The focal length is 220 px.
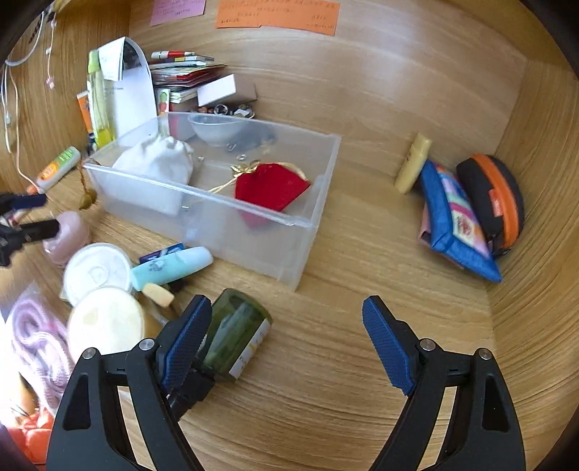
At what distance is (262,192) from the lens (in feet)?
0.760

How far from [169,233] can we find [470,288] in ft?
1.162

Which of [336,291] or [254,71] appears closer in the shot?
[336,291]

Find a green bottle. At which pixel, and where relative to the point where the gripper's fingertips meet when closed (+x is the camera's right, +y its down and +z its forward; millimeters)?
(235, 332), offset (-30, 16, -10)

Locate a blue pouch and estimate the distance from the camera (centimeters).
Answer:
(456, 221), 19.2 centimeters

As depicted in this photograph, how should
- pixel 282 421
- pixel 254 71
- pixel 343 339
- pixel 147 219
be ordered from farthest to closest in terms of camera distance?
pixel 254 71 > pixel 147 219 > pixel 343 339 > pixel 282 421

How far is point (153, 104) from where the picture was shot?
25.3 centimetres

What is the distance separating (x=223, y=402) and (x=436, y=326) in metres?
0.200

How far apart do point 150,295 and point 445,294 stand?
0.279 meters

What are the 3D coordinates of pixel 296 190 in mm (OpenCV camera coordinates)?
(11, -52, 225)

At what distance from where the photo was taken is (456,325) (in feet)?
0.571

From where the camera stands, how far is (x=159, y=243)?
0.195 meters

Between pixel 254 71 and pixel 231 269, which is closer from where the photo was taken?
pixel 231 269

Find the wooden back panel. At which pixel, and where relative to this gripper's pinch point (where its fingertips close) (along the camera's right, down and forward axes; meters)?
(380,83), offset (0.142, -0.273, 0.125)

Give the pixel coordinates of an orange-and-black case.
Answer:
(496,199)

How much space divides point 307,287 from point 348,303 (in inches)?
1.52

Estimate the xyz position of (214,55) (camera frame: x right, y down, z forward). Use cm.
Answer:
(-12.9, -33.4, 28.4)

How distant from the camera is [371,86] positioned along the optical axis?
0.263 m

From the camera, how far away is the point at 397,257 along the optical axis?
228 mm

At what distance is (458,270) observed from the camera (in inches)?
8.94

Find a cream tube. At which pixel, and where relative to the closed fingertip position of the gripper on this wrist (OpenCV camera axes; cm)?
(413,169), offset (18.9, -14.3, 15.3)

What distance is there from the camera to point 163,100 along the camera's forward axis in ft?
0.846
